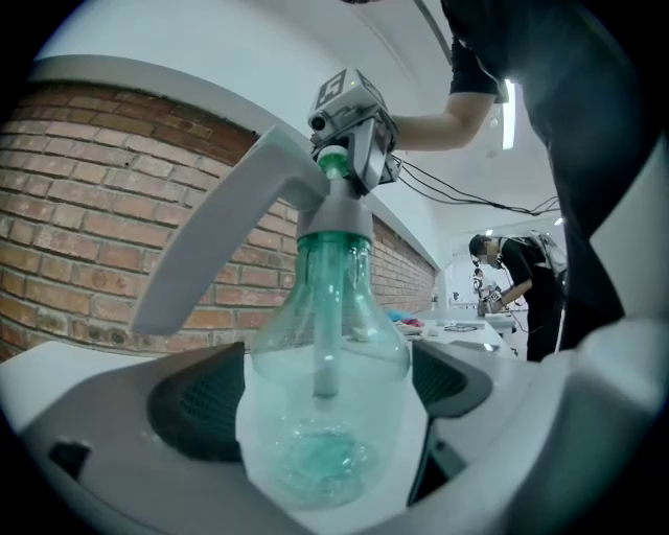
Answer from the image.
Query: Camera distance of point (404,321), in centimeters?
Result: 75.7 cm
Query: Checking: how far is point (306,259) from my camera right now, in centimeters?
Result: 11.2 cm
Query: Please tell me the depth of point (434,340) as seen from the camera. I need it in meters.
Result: 0.498 m
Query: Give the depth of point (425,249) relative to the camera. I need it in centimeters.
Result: 151.4 cm
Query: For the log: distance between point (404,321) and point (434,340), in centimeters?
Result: 25.9 cm
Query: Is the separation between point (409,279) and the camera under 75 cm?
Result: no
